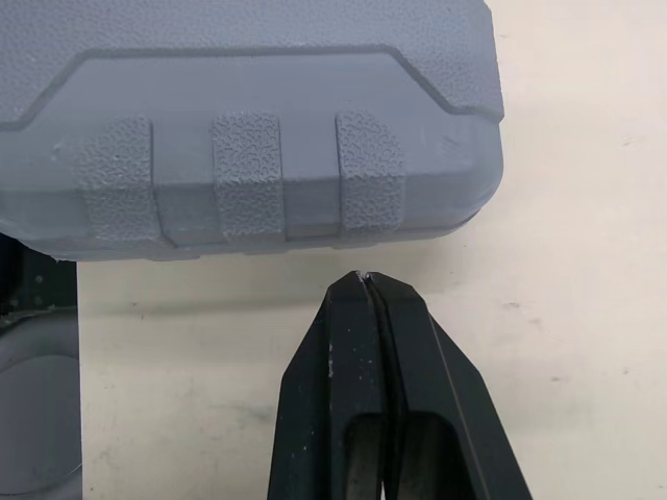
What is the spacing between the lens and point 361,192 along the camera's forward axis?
83 millimetres

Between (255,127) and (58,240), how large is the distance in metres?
0.049

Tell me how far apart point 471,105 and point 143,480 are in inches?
5.10

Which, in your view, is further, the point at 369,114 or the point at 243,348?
the point at 243,348

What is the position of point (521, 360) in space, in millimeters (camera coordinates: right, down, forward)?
(58, 33, 124)

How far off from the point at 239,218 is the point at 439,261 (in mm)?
65

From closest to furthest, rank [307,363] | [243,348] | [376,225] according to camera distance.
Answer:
1. [307,363]
2. [376,225]
3. [243,348]

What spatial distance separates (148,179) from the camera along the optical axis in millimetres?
78

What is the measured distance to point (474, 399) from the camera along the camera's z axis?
61mm

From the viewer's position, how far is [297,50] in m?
0.082

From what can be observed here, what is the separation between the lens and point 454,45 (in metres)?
0.086

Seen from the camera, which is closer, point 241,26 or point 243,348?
point 241,26

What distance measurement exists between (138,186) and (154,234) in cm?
1.2

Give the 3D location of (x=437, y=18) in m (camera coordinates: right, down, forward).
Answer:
(0.022, -0.050, 0.086)

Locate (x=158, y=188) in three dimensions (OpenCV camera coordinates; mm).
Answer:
(-34, -13, 79)

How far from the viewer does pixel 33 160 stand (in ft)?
0.255

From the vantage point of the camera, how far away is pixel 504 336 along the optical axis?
124mm

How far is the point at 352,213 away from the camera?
86mm

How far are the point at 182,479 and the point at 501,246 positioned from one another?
116mm

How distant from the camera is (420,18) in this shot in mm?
85

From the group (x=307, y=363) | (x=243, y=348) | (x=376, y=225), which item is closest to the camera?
(x=307, y=363)

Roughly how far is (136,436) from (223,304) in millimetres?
45
